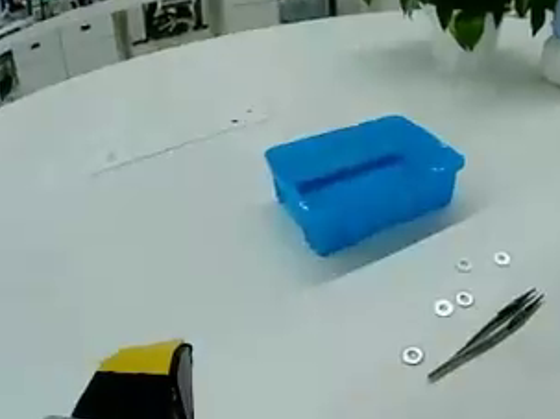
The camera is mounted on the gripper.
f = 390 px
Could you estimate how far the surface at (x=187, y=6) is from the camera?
Roughly 420.5 cm
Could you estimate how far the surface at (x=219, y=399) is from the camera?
Roughly 25.6 cm
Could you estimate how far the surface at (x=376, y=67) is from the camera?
Roughly 69.3 cm
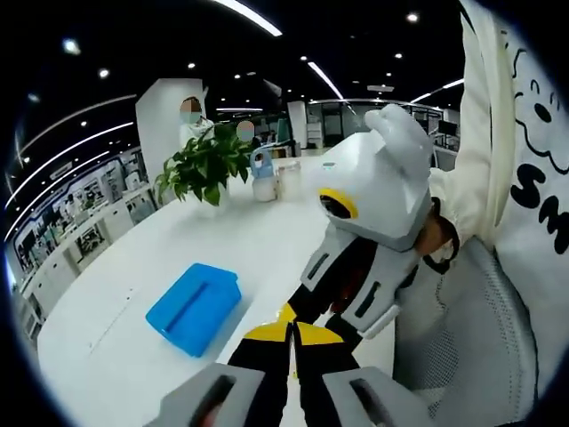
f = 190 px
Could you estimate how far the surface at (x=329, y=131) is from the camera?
Roughly 504.9 cm
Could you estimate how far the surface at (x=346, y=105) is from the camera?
Roughly 447.5 cm
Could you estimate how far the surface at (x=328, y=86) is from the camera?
Roughly 394.6 cm
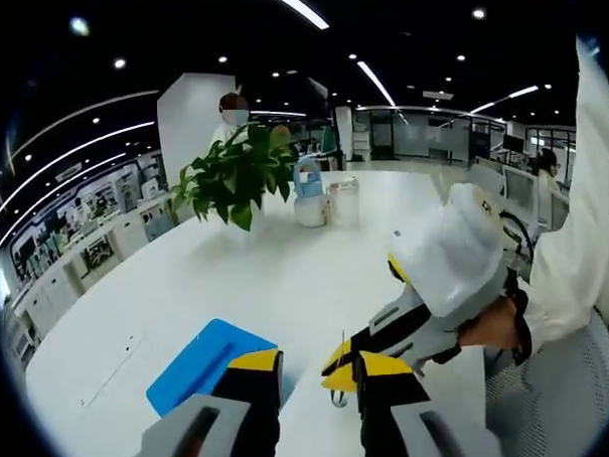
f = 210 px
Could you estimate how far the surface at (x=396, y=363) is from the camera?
Roughly 7.9 cm
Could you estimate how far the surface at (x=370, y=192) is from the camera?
Roughly 91.7 cm
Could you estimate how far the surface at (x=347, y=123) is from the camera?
Roughly 508.8 cm
